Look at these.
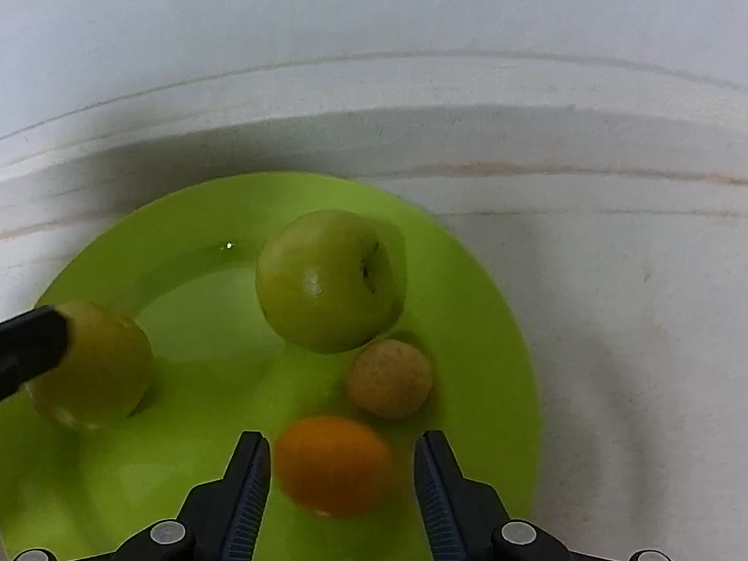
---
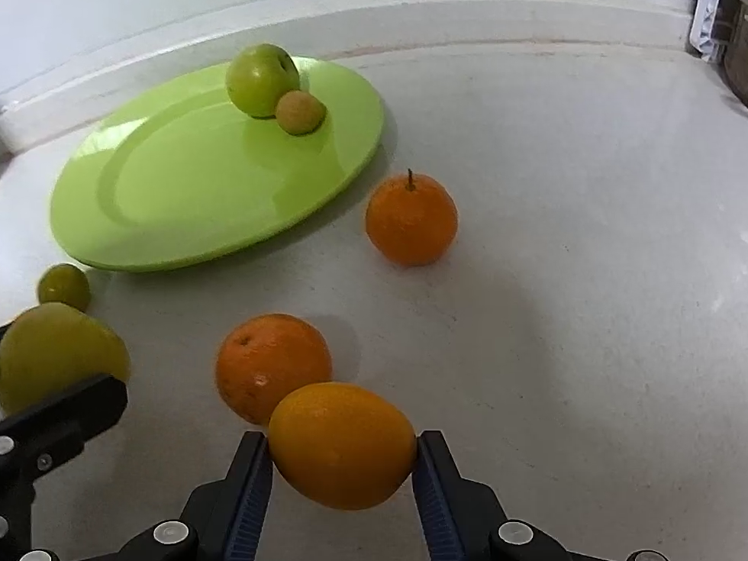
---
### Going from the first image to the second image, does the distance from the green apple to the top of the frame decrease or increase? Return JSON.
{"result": "decrease"}

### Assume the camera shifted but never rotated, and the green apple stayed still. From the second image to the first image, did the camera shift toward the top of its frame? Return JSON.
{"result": "yes"}

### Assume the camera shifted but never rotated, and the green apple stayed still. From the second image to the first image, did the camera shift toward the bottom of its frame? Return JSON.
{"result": "no"}

